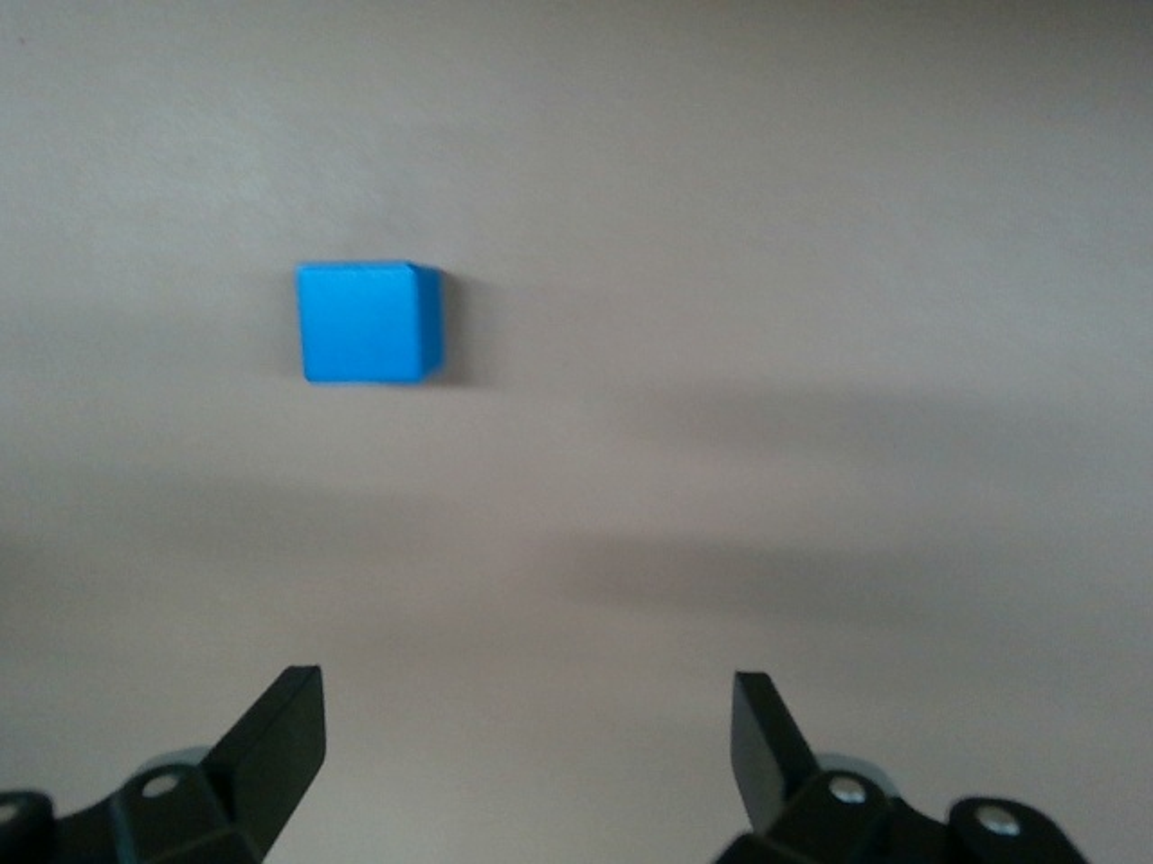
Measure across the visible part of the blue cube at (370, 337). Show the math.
Actual size ≈ 4.8 cm
Endpoints: (369, 264), (372, 384)
Size in pixels = √((372 − 369)² + (384 − 264)²) = 120 px
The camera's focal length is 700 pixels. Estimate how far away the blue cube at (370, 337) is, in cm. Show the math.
Distance from the camera = focal length × actual size / size in pixels = 700 × 4.8 / 120 = 28.0 cm
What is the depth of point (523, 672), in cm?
36.6
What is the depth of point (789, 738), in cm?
11.9
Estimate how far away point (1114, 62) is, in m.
0.304
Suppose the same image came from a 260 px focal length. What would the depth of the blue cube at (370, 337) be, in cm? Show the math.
Distance from the camera = focal length × actual size / size in pixels = 260 × 4.8 / 120 = 10.4 cm
